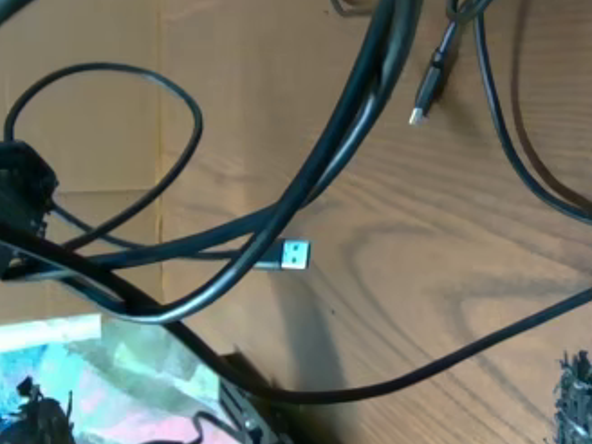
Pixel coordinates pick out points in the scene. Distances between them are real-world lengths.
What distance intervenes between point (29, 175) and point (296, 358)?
1.275ft

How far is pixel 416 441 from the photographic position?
0.36m

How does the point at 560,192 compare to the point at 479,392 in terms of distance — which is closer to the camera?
the point at 560,192

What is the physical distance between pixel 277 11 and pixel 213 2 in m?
0.18

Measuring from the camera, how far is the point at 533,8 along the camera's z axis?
0.25 meters

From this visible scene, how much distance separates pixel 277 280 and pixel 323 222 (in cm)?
11.4

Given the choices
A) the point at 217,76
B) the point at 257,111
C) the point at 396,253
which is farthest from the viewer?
the point at 217,76

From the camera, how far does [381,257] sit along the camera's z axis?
0.38 m

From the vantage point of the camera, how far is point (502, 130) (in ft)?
0.89

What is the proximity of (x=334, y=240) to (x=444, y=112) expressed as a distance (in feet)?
0.49

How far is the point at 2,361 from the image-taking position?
2.947ft

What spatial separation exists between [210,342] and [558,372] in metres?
0.55

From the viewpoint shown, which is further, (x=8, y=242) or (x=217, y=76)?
(x=217, y=76)

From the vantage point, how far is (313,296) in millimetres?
474

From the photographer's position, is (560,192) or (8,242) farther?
(560,192)

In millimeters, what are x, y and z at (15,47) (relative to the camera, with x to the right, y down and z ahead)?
(-396, -246, 818)

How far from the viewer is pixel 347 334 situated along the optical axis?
0.42 m

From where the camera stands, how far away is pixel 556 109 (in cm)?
24.7

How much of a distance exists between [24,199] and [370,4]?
283mm

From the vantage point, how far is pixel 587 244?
0.24m

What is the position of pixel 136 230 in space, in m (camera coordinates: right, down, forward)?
(-0.258, 0.013, 0.947)

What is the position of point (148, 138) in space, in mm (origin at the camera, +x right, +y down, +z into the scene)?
(-233, -133, 928)

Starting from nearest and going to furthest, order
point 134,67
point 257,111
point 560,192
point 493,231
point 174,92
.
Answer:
point 560,192
point 493,231
point 257,111
point 174,92
point 134,67
